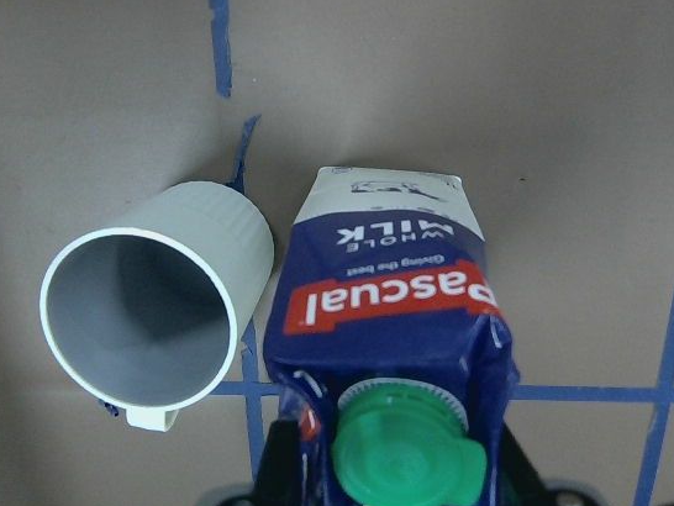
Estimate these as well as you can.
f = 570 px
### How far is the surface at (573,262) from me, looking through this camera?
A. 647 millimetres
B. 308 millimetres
B. 308 millimetres

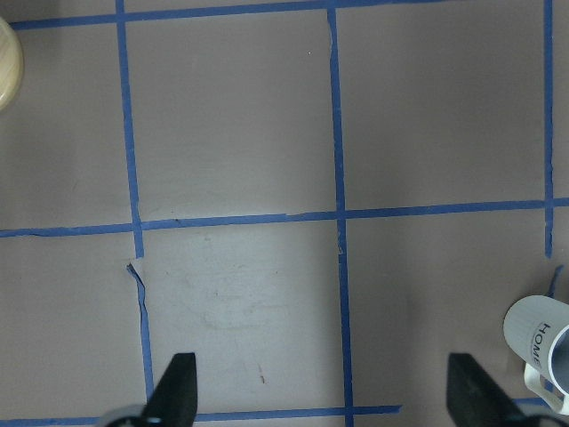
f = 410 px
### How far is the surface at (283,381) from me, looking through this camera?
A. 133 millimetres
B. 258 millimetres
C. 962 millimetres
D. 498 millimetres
D. 498 millimetres

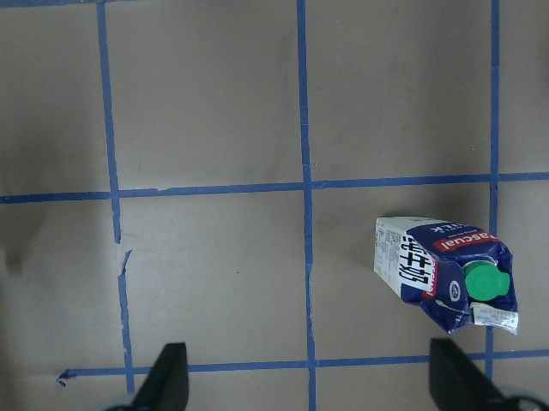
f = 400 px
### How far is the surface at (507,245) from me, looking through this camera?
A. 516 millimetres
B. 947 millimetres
A. 516 millimetres

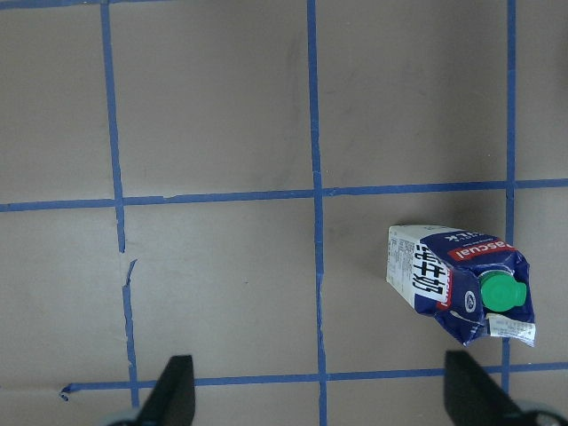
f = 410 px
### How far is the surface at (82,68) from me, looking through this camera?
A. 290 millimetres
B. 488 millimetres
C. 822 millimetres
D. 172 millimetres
B. 488 millimetres

